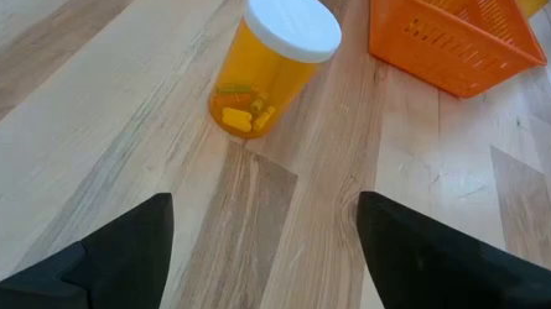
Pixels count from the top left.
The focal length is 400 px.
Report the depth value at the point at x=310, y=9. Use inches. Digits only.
7.2

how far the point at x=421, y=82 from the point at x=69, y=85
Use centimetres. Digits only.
25.6

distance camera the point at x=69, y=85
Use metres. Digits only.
0.183

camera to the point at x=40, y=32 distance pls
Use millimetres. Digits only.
192

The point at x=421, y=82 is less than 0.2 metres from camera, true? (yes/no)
no

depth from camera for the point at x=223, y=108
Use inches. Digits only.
8.0

